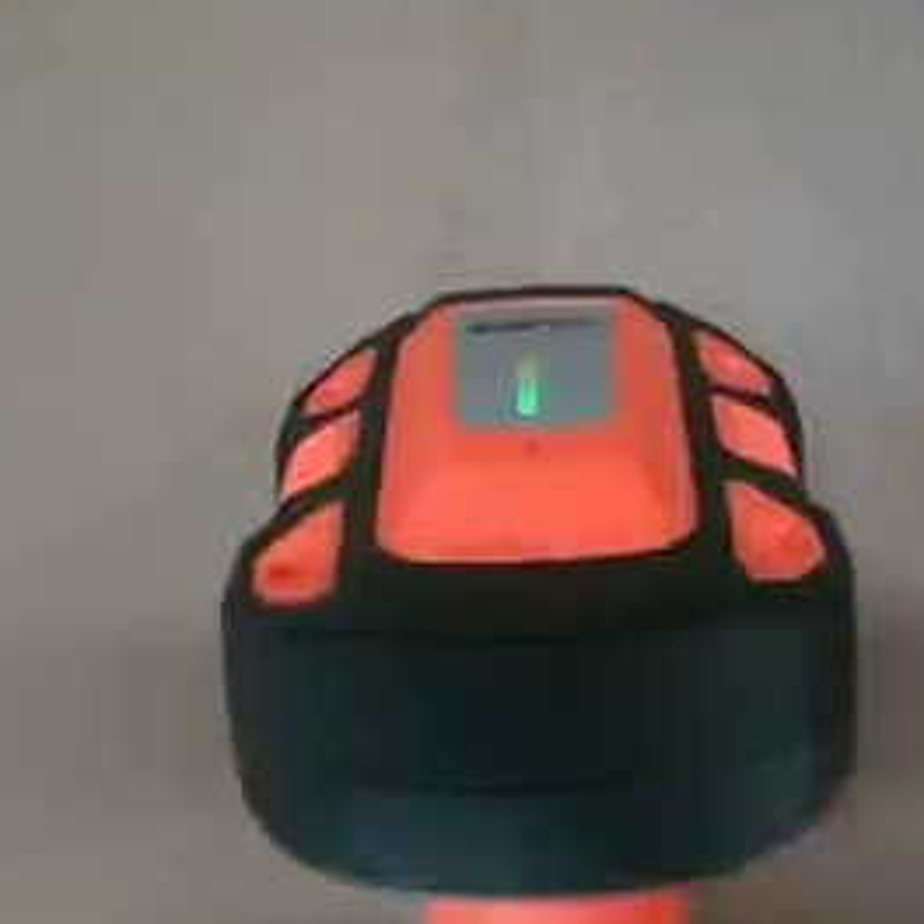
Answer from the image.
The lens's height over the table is 8.5 in.
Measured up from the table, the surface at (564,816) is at 3.9 in.
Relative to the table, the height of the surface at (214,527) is 0.0 in.
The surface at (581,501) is 3.3 in above the table.
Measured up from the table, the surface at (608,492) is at 3.3 in.
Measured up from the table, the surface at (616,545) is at 3.5 in.
